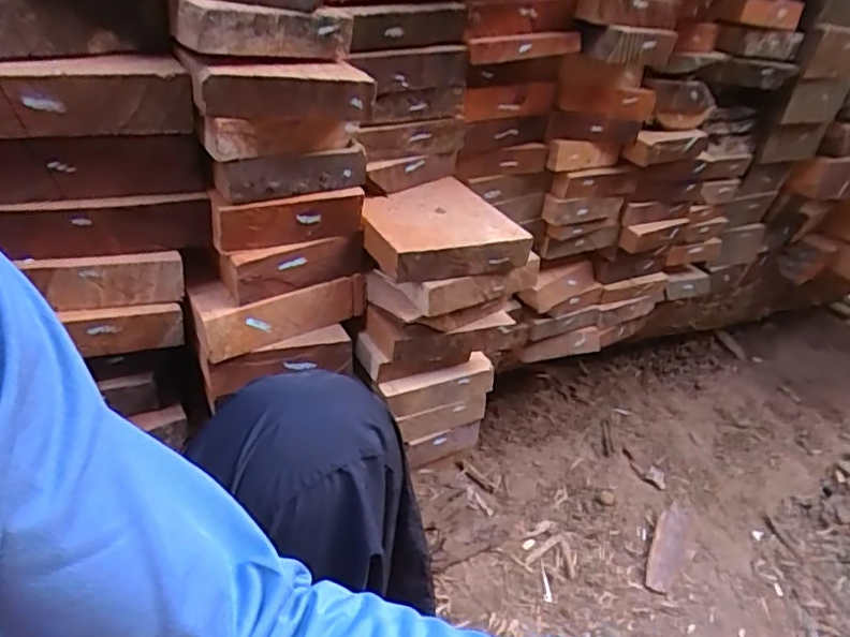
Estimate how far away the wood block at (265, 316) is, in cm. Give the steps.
Opposite edges: (195, 326), (363, 287)
True size ≈ 15.0 cm
Size in the image = sqrt((363 - 195)^2 + (326 - 287)^2) = 172 px
Focal length ≈ 620 px
Distance = focal length * true size / size in the image = 620 * 15.0 / 172 = 54.1 cm
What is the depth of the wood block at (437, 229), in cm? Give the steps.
Opposite edges: (367, 252), (530, 234)
True size ≈ 14.8 cm
Size in the image = sqrt((530 - 367)^2 + (252 - 234)^2) = 164 px
Distance = focal length * true size / size in the image = 620 * 14.8 / 164 = 56.0 cm
